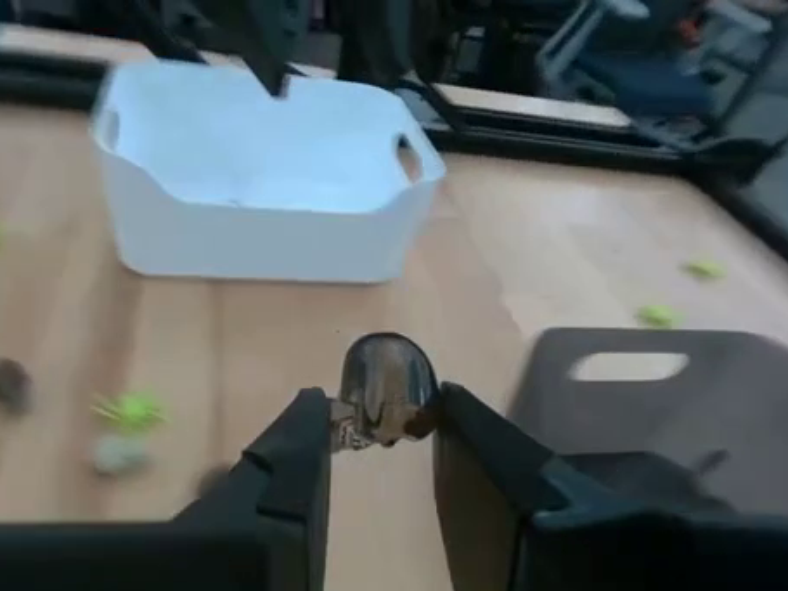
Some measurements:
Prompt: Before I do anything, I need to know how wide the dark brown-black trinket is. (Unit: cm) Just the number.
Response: 1.8

